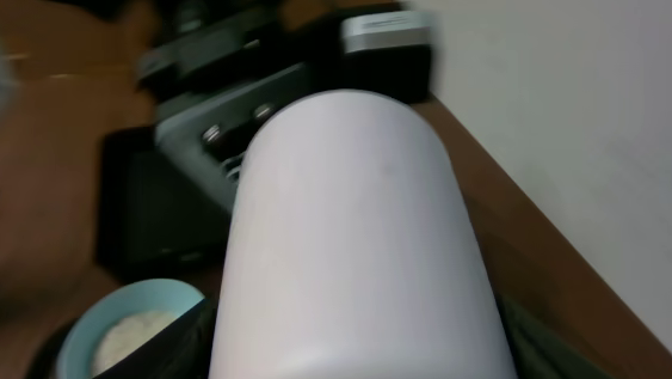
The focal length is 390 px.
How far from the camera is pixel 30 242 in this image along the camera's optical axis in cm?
48.4

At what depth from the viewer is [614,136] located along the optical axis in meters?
0.406

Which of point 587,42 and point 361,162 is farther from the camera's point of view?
point 587,42

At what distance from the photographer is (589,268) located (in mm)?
460

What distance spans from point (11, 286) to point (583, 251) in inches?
26.34

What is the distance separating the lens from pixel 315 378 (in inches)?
2.47

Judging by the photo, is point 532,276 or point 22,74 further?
point 22,74

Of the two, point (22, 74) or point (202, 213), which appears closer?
point (202, 213)

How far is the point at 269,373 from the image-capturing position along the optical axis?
0.065 metres

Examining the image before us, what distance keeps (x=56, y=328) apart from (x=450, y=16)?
719 millimetres

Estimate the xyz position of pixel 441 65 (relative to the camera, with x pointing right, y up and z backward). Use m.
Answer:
(0.202, 0.238, -0.733)

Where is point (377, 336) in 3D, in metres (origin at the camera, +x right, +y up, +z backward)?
(0.007, -0.025, -0.066)

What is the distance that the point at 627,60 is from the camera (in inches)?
14.98

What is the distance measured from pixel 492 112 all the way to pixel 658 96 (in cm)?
26.0

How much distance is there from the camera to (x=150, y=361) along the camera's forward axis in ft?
0.228

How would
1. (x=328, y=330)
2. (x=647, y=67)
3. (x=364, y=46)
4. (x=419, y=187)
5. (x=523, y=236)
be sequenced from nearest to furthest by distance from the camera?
(x=328, y=330) → (x=419, y=187) → (x=364, y=46) → (x=647, y=67) → (x=523, y=236)

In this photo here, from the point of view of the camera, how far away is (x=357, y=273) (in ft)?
0.239

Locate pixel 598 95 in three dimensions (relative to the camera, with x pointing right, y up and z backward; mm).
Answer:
(293, 105, -417)

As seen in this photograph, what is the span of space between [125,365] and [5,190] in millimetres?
647

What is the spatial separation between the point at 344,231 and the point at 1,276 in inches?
21.07

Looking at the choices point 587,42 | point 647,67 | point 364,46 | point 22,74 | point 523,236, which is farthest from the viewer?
point 22,74

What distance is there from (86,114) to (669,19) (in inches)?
32.94

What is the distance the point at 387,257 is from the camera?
7.6 centimetres
